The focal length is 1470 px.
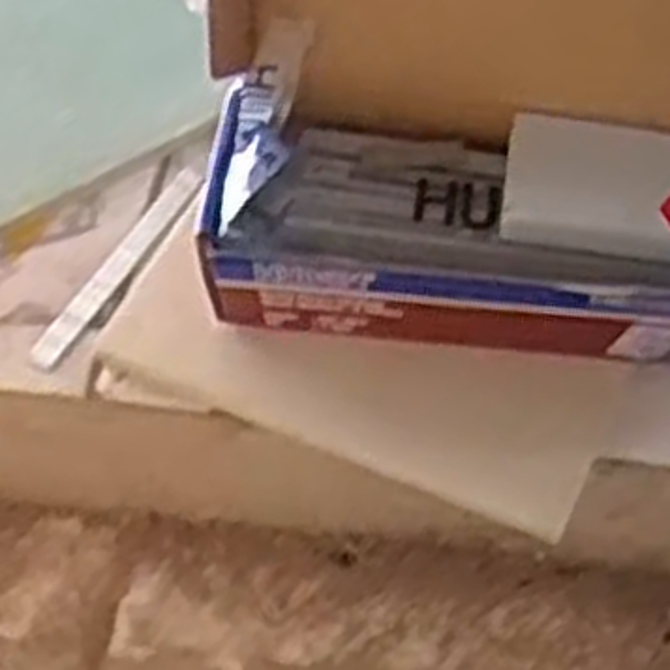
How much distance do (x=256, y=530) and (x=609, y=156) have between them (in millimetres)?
239

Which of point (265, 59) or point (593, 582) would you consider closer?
point (265, 59)

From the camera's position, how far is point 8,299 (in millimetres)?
636

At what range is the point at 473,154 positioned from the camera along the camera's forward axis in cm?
60.5

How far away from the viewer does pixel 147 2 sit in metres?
0.702

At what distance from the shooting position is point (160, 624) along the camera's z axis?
2.168 feet

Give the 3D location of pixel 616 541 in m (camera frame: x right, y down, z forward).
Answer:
(0.122, 0.090, 0.637)

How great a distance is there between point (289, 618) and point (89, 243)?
186 mm

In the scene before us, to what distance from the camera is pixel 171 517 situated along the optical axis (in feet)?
2.246

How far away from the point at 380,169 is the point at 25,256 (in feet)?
0.526

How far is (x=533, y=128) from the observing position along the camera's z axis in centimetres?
57.6

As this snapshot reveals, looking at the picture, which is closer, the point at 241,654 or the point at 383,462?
the point at 383,462

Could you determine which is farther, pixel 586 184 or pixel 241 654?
pixel 241 654

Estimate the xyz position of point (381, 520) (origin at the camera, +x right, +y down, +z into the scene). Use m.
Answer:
(0.022, 0.084, 0.673)

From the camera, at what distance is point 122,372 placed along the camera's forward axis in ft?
1.994

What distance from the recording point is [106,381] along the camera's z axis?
1.992ft

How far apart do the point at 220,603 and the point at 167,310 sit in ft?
0.452

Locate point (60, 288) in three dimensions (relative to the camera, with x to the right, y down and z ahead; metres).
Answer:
(-0.116, -0.020, 0.640)

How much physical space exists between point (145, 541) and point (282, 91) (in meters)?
0.222

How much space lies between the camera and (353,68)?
2.207 ft

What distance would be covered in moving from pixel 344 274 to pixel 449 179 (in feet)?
0.233
